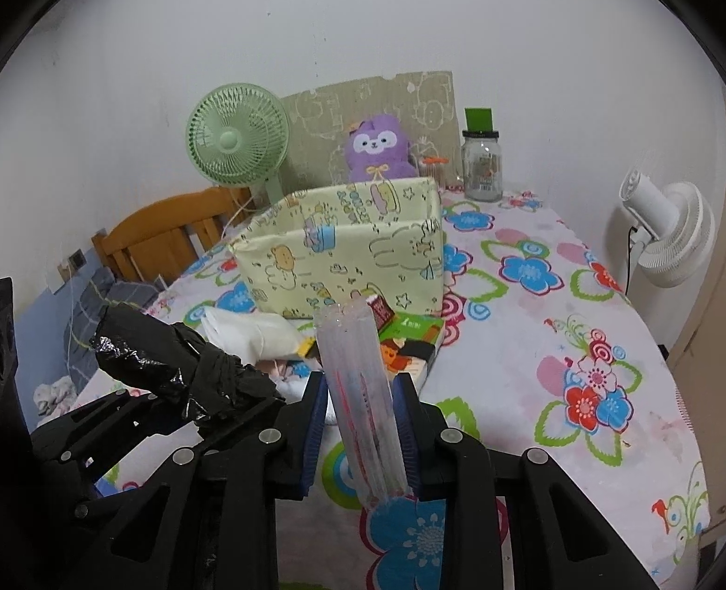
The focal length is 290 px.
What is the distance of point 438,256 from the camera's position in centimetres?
22.4

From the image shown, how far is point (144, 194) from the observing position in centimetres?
76.4

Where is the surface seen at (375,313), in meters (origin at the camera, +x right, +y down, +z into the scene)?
(0.010, 0.014, 0.218)

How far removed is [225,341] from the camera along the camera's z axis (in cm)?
19.6

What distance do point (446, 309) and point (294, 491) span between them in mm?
238

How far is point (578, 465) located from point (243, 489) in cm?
19.4

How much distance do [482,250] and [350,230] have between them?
0.212 metres

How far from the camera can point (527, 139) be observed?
52.1cm

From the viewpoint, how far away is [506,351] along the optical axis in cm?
21.5

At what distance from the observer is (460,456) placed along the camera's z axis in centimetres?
6.6

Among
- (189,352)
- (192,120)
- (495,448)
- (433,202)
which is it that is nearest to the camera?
(189,352)

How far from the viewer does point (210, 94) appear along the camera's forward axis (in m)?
0.379

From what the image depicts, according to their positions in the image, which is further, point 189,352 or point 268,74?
point 268,74

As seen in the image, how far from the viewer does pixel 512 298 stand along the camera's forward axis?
0.267m

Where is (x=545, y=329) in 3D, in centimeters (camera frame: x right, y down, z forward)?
(16.8, 3.0, 22.4)

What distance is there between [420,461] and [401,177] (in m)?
0.540

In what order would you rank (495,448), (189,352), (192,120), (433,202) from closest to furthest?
(189,352), (495,448), (433,202), (192,120)

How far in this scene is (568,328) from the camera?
0.218 m

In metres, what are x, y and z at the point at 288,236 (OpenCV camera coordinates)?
(-0.063, -0.050, 0.236)

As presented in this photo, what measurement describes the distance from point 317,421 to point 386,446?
0.139 ft

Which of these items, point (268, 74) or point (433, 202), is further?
point (268, 74)

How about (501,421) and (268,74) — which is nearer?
(501,421)

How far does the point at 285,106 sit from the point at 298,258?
0.562 m
